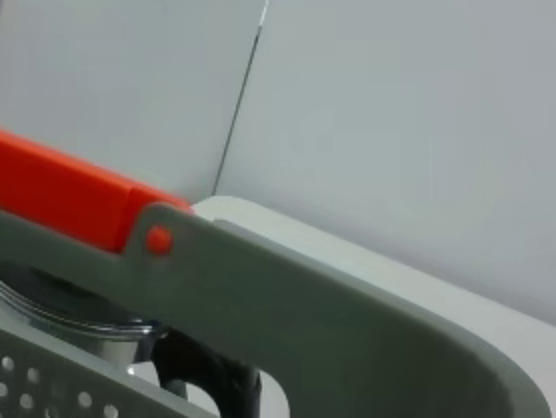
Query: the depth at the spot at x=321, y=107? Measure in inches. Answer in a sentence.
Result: From the lens, the spot at x=321, y=107 is about 38.2 inches away.
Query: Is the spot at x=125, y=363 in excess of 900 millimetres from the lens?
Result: Nope
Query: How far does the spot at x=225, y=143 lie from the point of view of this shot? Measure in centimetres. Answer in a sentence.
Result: The spot at x=225, y=143 has a depth from the camera of 100.3 centimetres.
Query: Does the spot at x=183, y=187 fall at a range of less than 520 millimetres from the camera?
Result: Nope
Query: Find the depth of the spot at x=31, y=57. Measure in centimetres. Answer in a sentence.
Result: The spot at x=31, y=57 sits 65.4 centimetres from the camera.
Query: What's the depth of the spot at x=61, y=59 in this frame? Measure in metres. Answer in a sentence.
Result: The camera is separated from the spot at x=61, y=59 by 0.688 metres.
